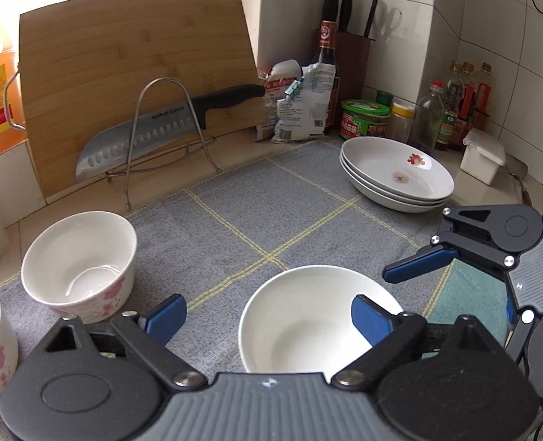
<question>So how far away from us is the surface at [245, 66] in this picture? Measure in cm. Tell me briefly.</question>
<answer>Maybe 38.6 centimeters.</answer>
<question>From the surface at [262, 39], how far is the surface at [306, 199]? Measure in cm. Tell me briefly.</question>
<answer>I get 34.7 centimeters.</answer>
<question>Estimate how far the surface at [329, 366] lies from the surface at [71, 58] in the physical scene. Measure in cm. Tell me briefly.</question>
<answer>Roughly 40.9 centimeters in a straight line.</answer>
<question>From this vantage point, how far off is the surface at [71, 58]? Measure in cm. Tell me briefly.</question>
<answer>Somewhere near 21.8 centimeters.</answer>
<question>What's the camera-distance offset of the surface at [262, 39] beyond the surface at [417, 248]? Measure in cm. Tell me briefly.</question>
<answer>The gap is 15.9 centimeters.</answer>
